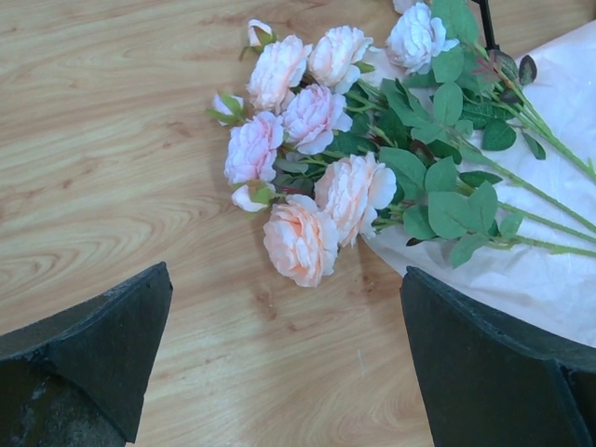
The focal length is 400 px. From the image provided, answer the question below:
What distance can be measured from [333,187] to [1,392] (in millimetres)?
265

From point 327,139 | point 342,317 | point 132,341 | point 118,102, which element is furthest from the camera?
point 118,102

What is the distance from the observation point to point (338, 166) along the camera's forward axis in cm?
31.3

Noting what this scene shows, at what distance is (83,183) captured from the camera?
36.0cm

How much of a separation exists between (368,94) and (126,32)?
25.0cm

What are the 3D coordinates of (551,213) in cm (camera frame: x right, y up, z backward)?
(24.1, 0.9, -38.5)

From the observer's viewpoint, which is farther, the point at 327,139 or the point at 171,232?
the point at 171,232

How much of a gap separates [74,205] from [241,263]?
0.522 ft

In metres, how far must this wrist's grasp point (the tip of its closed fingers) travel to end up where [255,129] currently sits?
0.20

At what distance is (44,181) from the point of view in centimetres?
35.8

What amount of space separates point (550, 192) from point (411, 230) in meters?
0.17

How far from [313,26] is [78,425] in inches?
16.52

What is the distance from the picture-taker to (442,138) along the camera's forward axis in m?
0.36

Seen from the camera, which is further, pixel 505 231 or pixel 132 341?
pixel 505 231

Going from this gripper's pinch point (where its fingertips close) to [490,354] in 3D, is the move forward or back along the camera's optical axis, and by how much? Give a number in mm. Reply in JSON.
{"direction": "back", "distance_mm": 64}

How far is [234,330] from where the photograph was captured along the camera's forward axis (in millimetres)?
343

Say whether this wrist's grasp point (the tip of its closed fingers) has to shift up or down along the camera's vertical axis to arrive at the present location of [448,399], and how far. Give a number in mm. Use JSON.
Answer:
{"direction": "down", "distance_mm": 28}

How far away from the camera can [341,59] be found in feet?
1.13

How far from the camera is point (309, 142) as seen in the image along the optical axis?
331 mm

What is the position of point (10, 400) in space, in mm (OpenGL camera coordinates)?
(-45, -28, -61)

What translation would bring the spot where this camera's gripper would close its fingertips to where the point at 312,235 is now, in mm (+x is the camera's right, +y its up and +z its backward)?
(15, 10, -159)

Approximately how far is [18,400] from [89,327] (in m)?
0.03

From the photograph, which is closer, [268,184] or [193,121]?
[268,184]

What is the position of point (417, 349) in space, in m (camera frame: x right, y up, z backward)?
(0.039, -0.041, -0.131)

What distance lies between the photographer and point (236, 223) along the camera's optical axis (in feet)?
1.19

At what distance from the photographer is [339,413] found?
13.19 inches

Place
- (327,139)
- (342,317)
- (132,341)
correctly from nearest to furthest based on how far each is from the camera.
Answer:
1. (132,341)
2. (327,139)
3. (342,317)
